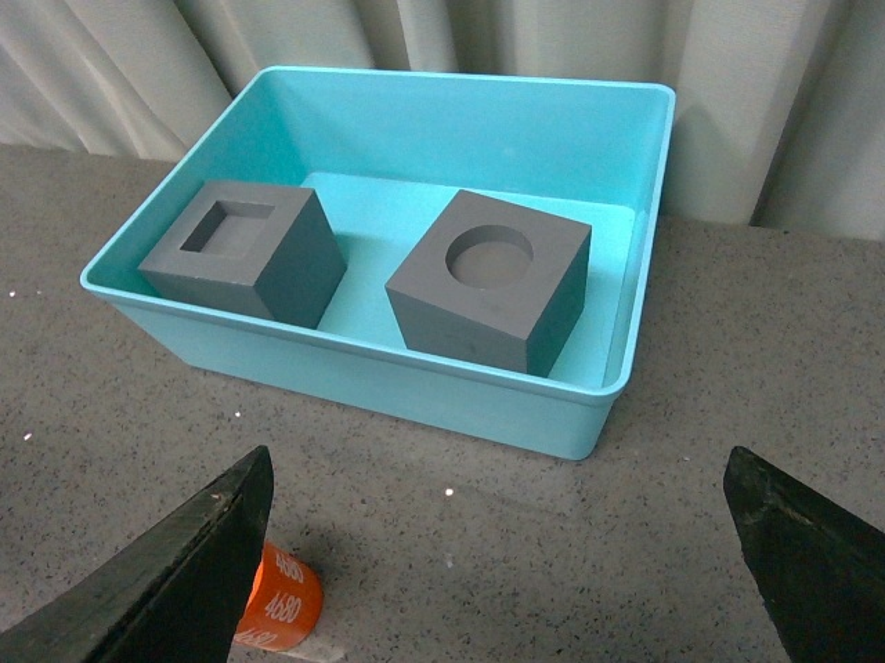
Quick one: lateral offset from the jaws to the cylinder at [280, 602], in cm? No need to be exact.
left 8 cm
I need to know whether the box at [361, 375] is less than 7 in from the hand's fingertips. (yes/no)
no
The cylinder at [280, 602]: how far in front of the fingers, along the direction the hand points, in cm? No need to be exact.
8 cm
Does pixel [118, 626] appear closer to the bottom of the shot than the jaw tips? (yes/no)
yes
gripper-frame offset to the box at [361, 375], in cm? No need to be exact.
left 5 cm, down 10 cm, forward 18 cm
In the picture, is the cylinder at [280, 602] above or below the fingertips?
below
